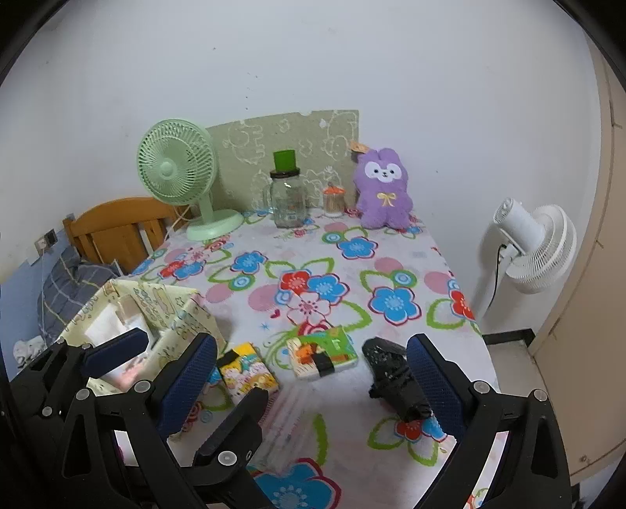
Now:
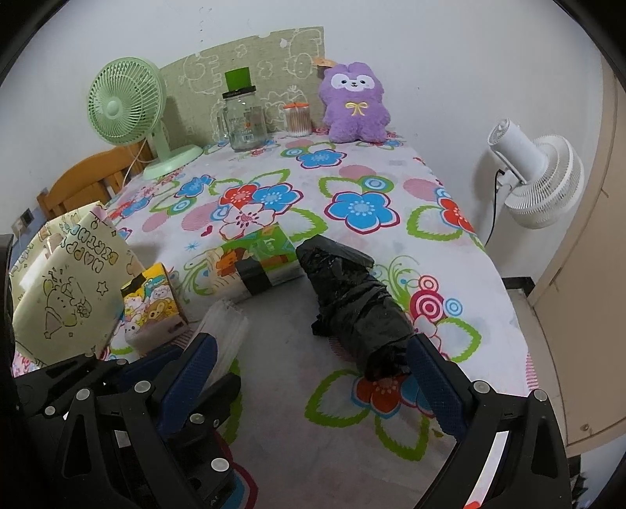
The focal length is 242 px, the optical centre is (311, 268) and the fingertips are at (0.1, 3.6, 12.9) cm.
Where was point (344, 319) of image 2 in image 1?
[391, 389]
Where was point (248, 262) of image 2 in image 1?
[321, 357]
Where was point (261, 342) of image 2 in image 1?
[335, 402]
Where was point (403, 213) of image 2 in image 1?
[424, 306]
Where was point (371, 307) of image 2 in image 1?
[407, 382]
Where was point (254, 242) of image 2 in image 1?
[324, 340]
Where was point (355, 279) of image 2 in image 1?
[398, 365]
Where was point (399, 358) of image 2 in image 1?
[423, 409]
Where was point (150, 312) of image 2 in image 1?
[252, 382]
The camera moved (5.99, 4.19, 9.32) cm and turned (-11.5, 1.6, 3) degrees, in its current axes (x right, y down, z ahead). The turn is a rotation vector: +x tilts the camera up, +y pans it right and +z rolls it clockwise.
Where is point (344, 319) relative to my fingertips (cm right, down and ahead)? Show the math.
In image 1: (391, 389)
Lens distortion: too large to triangulate
Depth ≈ 13.5 cm
Right of the camera = (x − centre x) × depth ÷ focal length = (344 − 311) × 13.5 ÷ 242 = 1.8 cm
Down from the camera = (y − centre y) × depth ÷ focal length = (319 − 268) × 13.5 ÷ 242 = 2.8 cm
From the fingertips = (right, down, depth) − fingertips = (1.8, 2.8, 13.5) − (0.1, 3.6, 12.9) = (1.7, -0.8, 0.6) cm
Between the fingers? maybe
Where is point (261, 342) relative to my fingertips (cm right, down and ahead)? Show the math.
In image 1: (335, 402)
Lens distortion: too large to triangulate
Depth ≈ 15.7 cm
Right of the camera ≈ -3.4 cm
Down from the camera ≈ 5.0 cm
From the fingertips = (right, down, depth) − fingertips = (-3.4, 5.0, 15.7) − (0.1, 3.6, 12.9) = (-3.5, 1.4, 2.8) cm
Between the fingers? no
